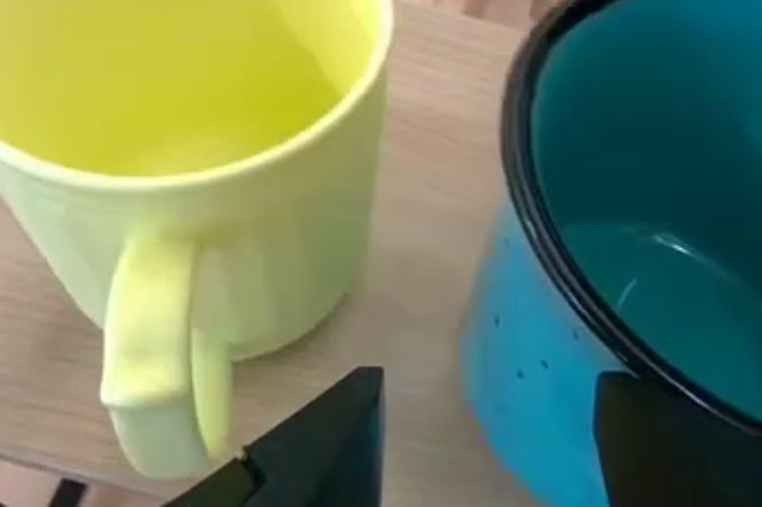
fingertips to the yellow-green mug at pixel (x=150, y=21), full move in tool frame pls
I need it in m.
0.078 m to the left; 0.053 m up; 0.090 m forward

